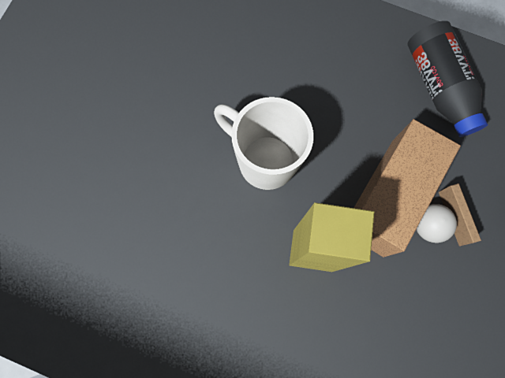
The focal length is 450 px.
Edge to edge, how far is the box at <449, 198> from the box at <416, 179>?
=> approx. 1.8 centimetres
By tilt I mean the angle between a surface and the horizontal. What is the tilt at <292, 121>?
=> approx. 86 degrees
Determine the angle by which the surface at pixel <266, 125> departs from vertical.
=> approx. 4 degrees
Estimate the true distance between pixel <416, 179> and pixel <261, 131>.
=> approx. 16.4 centimetres
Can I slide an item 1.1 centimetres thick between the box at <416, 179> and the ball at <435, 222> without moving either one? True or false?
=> false
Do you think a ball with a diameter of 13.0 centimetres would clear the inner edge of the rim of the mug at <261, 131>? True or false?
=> false
